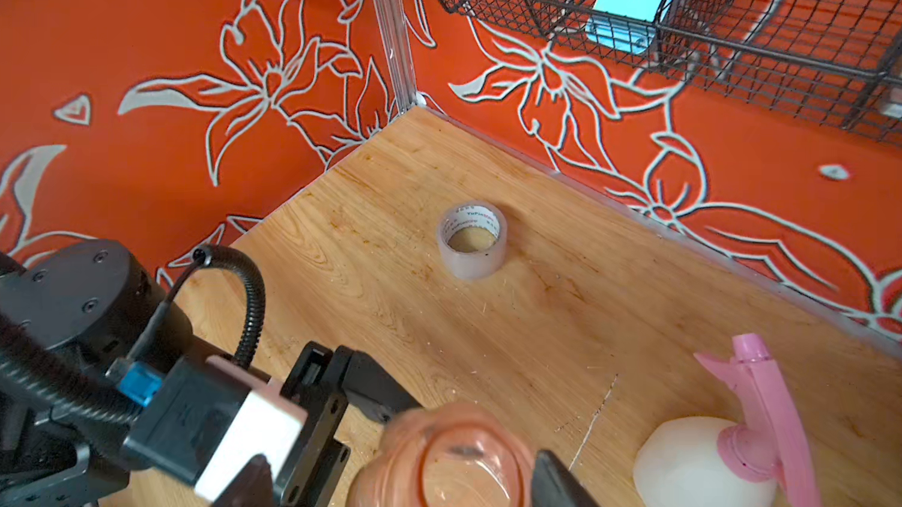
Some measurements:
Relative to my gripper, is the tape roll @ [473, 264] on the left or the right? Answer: right
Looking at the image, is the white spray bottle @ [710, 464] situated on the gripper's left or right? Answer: right
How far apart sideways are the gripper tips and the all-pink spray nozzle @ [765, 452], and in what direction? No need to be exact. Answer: right: 21 cm
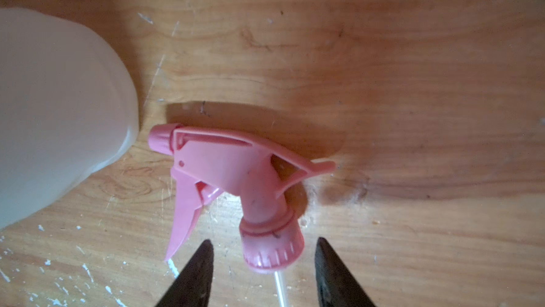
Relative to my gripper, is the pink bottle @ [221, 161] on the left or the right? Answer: left
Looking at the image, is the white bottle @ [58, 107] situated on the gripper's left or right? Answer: left
